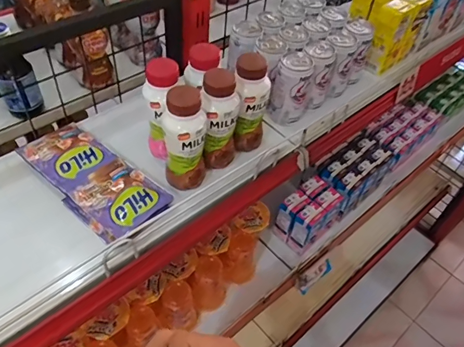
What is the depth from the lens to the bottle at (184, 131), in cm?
51.1
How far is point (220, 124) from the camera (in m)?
0.518
